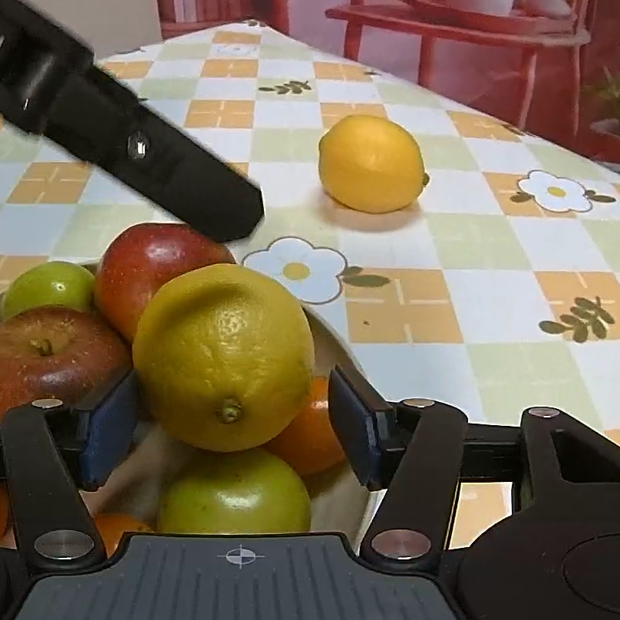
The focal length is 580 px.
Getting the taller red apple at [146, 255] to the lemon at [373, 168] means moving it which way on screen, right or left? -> right
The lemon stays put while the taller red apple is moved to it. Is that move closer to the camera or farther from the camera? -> farther
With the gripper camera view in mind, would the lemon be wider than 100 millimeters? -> no
